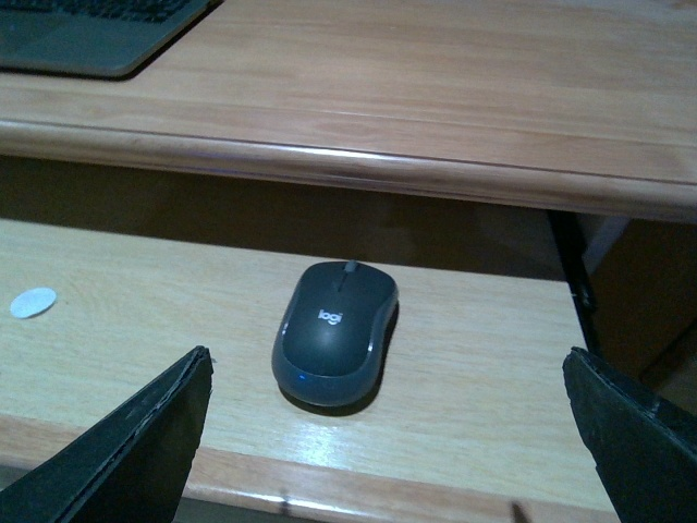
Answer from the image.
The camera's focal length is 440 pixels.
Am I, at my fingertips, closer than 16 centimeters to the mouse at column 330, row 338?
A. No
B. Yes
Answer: B
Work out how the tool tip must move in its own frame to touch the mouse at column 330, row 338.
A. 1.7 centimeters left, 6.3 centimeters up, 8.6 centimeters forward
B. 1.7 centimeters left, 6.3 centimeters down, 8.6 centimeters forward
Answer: B
